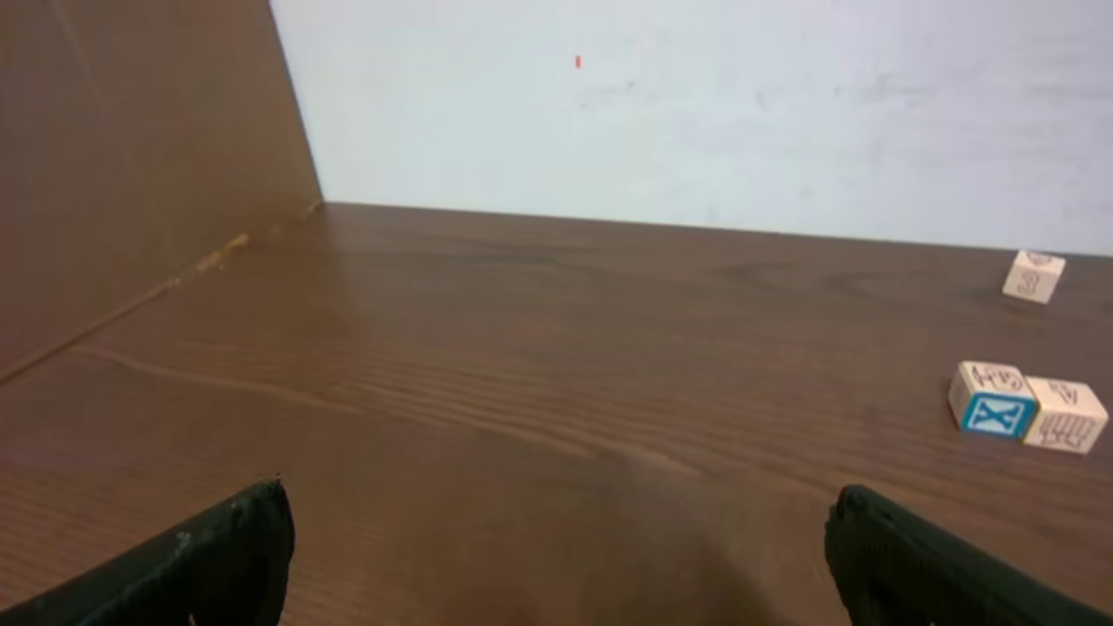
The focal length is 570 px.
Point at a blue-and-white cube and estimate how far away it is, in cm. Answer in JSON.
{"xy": [992, 399], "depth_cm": 31.7}
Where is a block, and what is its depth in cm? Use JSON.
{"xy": [1072, 416], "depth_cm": 30.2}
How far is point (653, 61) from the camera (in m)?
0.540
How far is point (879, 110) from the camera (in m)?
0.502
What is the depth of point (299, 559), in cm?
28.4
